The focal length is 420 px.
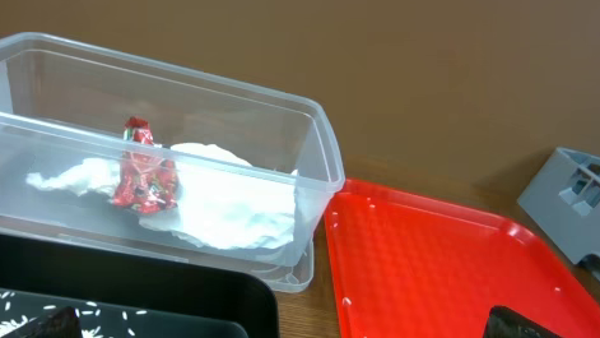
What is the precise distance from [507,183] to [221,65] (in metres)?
0.490

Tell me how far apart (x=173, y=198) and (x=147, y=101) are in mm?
185

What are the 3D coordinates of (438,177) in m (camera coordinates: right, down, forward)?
(0.221, 0.015, 0.667)

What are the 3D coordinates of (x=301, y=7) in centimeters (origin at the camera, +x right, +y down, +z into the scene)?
(0.1, -21.2, 54.9)

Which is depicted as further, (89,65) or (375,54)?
(375,54)

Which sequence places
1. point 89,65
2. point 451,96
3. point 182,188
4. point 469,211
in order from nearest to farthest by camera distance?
point 182,188 → point 89,65 → point 469,211 → point 451,96

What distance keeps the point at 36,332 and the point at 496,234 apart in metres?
0.570

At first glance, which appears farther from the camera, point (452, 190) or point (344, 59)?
point (452, 190)

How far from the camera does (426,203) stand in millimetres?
547

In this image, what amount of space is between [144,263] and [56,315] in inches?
8.06

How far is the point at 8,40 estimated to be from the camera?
1.239 feet

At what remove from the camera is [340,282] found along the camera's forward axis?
0.377 m

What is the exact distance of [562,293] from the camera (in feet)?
1.528

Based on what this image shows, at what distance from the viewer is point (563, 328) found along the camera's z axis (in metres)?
0.413

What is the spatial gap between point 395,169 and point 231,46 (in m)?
0.306

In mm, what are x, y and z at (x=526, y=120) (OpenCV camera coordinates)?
(339, -72, 629)

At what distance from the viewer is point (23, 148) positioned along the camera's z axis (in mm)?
282

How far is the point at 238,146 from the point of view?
487mm

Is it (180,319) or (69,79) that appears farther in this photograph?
(69,79)

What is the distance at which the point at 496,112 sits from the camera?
62.2 cm

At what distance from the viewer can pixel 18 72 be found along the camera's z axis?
0.400 meters

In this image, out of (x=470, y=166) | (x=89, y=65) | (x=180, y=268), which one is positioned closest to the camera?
(x=180, y=268)

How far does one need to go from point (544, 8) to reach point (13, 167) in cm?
62.6
